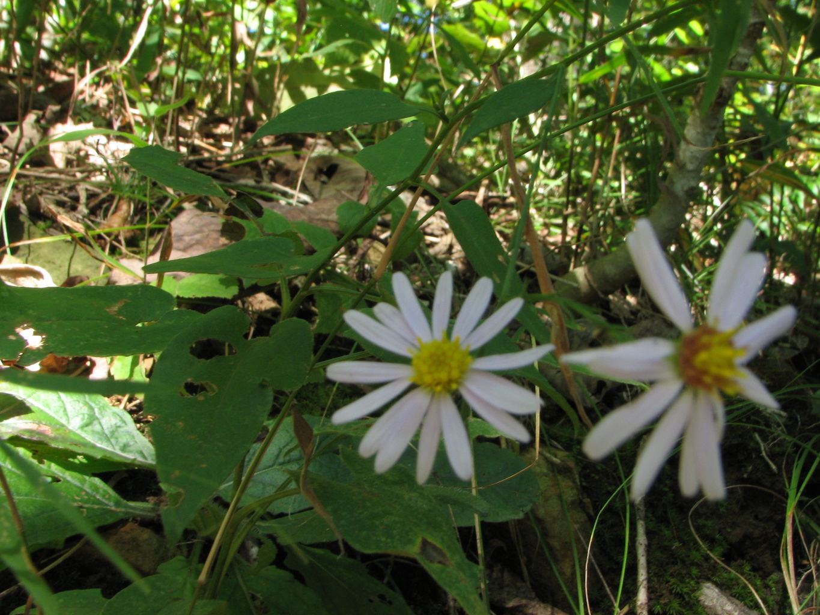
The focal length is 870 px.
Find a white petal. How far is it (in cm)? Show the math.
Pixel: (658, 274)
Edge pixels: (635, 223), (685, 330)
Apparent size = √((685 − 635)² + (330 − 223)²) = 118 px
True size ≈ 1.2 cm
Distance from the camera = focal length × true size / apparent size = 870 × 1.2 / 118 = 8.8 cm
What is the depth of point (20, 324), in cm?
13.9
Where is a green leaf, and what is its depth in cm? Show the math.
Pixel: (217, 403)
Edge pixels: (166, 534), (285, 321)
Apparent size = √((285 − 166)² + (534 − 321)²) = 244 px
True size ≈ 3.4 cm
Distance from the camera = focal length × true size / apparent size = 870 × 3.4 / 244 = 12.1 cm
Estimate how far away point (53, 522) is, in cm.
14.6
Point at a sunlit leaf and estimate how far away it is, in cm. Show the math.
Pixel: (338, 112)
Edge pixels: (256, 132), (418, 107)
Apparent size = √((418 − 256)² + (132 − 107)²) = 164 px
True size ≈ 2.7 cm
Distance from the camera = focal length × true size / apparent size = 870 × 2.7 / 164 = 14.3 cm
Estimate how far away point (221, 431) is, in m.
0.116
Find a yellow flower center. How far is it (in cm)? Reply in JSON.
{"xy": [709, 360], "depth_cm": 9.0}
